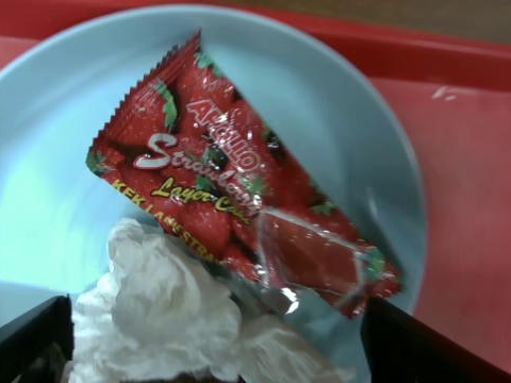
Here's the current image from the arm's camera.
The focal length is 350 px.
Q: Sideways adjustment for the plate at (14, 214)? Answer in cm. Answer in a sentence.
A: I'd say 7.3 cm left.
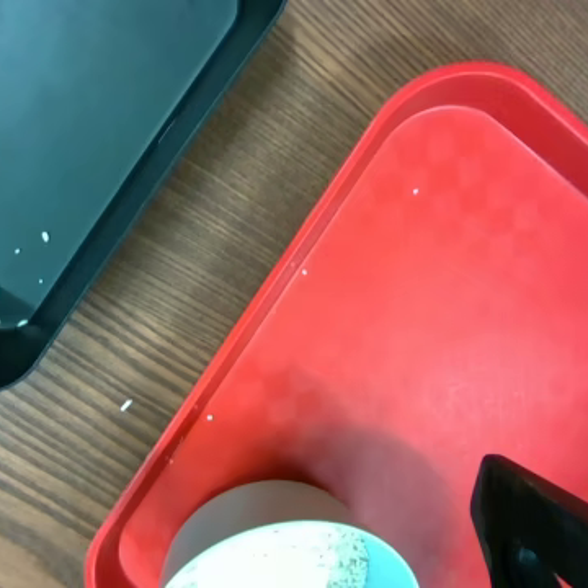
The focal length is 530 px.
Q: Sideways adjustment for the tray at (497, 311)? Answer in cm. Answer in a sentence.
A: I'd say 12.6 cm right.
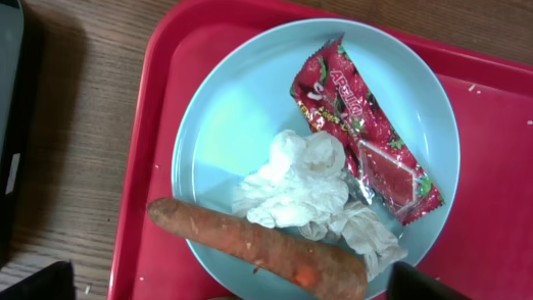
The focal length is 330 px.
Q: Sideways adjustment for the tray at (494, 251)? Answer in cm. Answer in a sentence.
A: I'd say 20.2 cm right.
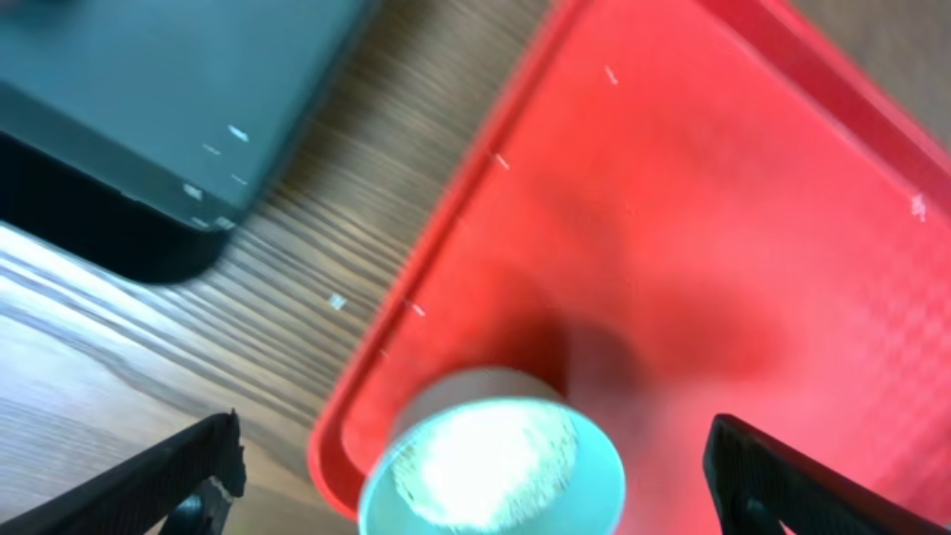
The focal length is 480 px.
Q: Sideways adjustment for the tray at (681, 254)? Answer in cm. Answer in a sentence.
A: I'd say 10.1 cm right.
